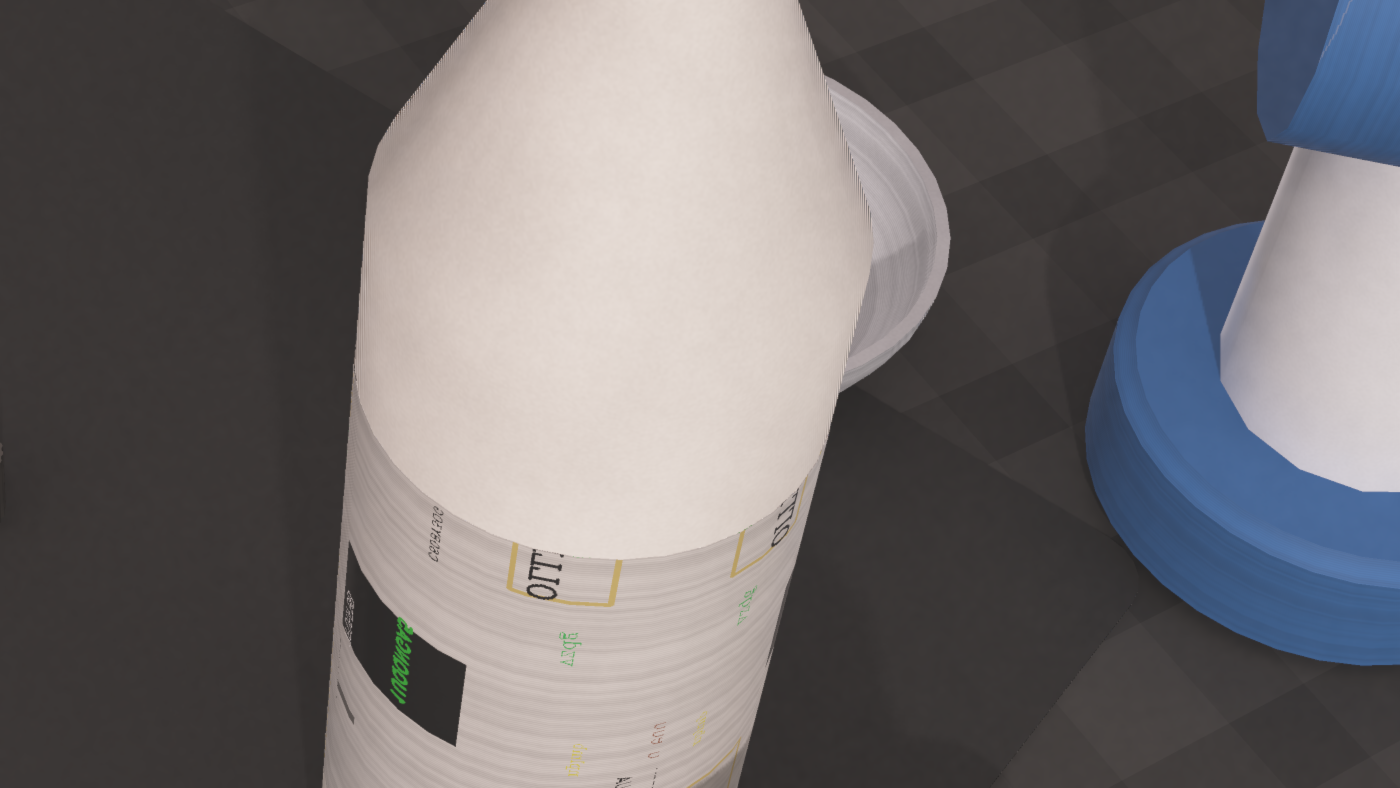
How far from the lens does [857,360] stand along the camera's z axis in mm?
648

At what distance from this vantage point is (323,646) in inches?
24.32

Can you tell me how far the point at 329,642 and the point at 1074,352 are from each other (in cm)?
19.4

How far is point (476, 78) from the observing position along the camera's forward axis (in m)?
0.420

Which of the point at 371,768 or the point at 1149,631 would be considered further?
the point at 1149,631

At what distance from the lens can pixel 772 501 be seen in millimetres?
459

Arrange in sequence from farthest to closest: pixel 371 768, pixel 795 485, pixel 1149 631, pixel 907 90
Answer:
pixel 907 90
pixel 1149 631
pixel 371 768
pixel 795 485

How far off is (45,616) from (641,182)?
0.820 ft

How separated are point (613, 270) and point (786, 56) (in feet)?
0.124

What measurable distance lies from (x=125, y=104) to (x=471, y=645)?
0.926 feet

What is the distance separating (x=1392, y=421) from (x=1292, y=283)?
3.6 centimetres

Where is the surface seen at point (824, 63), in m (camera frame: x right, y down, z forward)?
(0.031, -0.083, 0.758)

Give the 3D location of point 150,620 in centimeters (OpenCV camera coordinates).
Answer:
(-11.2, 4.6, 61.6)

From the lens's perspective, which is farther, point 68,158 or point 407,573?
point 68,158

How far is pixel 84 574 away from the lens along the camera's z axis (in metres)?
0.622

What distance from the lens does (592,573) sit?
45.4cm

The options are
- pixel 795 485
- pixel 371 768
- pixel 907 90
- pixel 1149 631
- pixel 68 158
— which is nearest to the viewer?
pixel 795 485

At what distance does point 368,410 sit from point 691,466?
5.5cm

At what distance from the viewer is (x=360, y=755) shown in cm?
51.8

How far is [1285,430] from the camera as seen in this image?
2.090 feet

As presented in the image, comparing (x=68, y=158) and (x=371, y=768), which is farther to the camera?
(x=68, y=158)

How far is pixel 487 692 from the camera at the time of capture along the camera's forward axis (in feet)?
1.574

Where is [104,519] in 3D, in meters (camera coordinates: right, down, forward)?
(-0.125, 0.026, 0.632)
